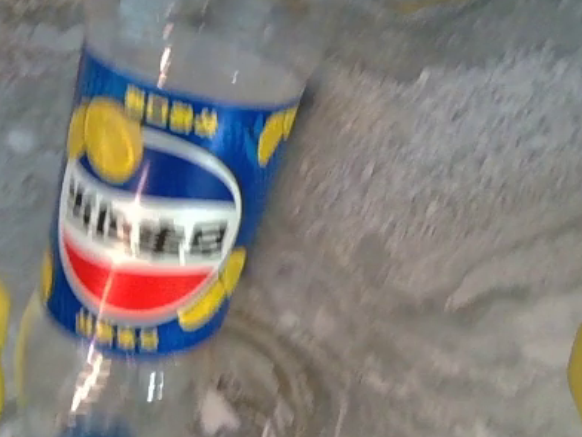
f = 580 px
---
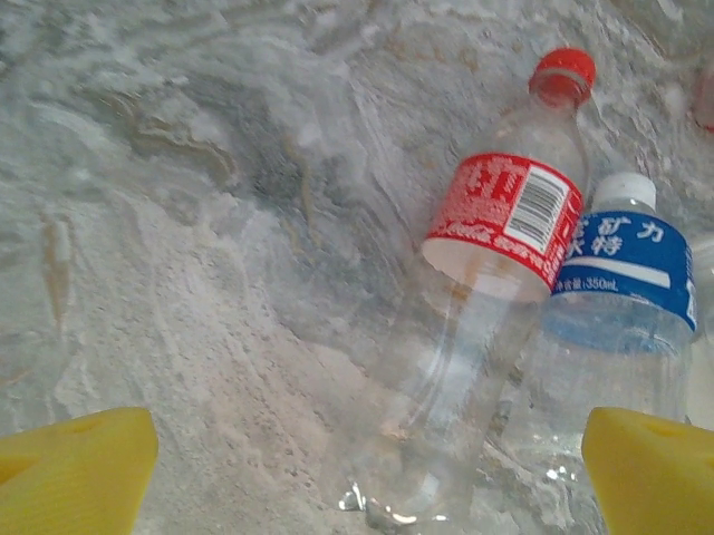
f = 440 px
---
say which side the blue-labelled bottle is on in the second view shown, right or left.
Right
